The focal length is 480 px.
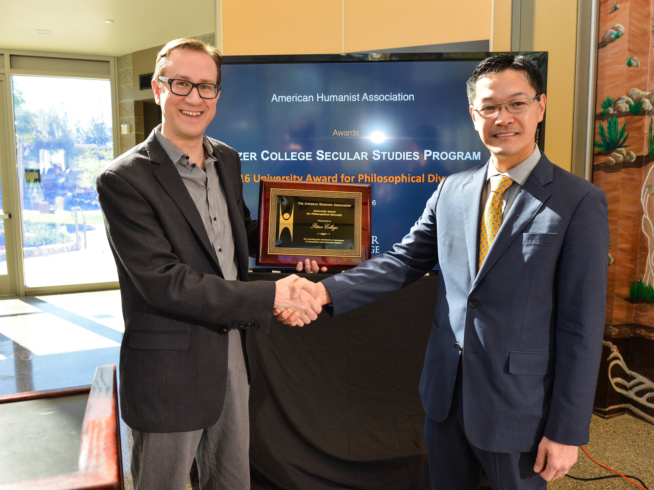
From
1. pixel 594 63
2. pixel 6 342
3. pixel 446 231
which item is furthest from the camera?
pixel 6 342

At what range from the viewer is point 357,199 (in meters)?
2.07

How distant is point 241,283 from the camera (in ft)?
5.00

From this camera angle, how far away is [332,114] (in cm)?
249

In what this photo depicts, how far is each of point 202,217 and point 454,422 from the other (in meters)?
1.00

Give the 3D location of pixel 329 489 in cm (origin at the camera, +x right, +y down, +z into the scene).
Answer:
(1, 117, 231)

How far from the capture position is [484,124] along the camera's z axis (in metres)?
1.38

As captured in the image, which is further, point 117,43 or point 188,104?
point 117,43

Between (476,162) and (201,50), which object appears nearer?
(201,50)

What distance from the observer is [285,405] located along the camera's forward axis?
7.46ft

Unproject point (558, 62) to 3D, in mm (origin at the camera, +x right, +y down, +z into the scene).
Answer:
(1517, -1201, 3141)

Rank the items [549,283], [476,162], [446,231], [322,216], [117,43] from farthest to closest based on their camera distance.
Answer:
1. [117,43]
2. [476,162]
3. [322,216]
4. [446,231]
5. [549,283]

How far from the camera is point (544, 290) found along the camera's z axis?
4.12 feet

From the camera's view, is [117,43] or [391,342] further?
[117,43]

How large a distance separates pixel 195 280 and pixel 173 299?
0.08 metres

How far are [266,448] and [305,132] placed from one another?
1567 mm

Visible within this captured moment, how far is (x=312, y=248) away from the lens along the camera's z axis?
2047 millimetres

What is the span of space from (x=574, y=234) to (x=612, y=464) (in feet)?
6.92

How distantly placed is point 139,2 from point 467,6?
3.69 metres

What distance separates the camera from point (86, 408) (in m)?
1.05

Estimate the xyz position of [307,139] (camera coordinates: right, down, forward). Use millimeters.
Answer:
(-100, -544, 2498)

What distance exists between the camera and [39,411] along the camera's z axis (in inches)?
44.6

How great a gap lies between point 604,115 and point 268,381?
2.72m
